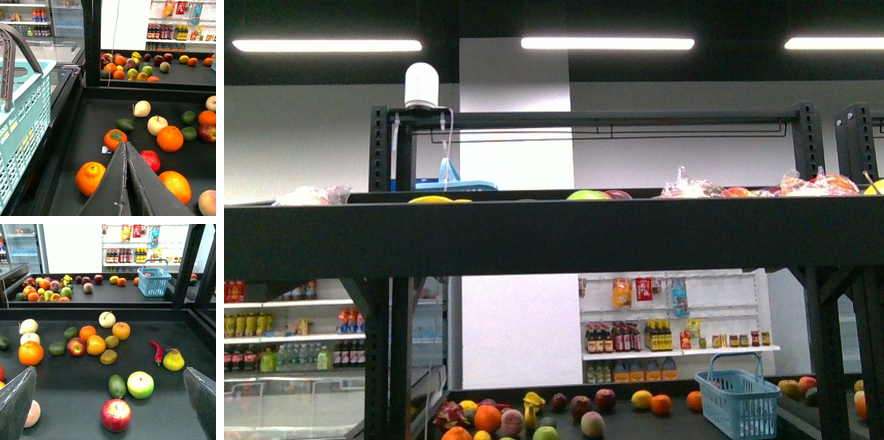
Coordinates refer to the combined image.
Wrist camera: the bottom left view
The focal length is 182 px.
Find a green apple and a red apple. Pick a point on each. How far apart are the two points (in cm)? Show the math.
Green apple: at (140, 385), depth ≈ 56.6 cm
Red apple: at (116, 414), depth ≈ 47.3 cm
Offset across the image ≈ 10.1 cm
Depth offset = 56.6 - 47.3 = 9.3 cm
Total distance = √(offset across the image² + depth offset²) = √(10.1² + 9.3²) = 13.7 cm
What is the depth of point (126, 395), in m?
0.598
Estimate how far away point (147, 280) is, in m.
1.378
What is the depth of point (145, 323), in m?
1.025
